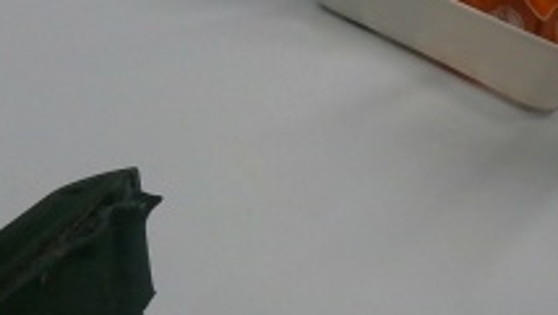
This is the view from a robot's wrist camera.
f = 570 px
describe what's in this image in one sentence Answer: A dark green, jagged-edged object is at the lower left of a white surface, with part of an off-white tray holding orange items at the top right.
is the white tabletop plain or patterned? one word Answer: Plain
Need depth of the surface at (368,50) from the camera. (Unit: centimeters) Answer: around 41.1cm
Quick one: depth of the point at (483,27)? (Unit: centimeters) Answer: around 36.3cm
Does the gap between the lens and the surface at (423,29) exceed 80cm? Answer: no
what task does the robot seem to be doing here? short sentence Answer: It may be moving items into or out of a tray, but a single frame doesn't make the task clear.
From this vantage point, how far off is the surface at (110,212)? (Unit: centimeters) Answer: around 8.5cm
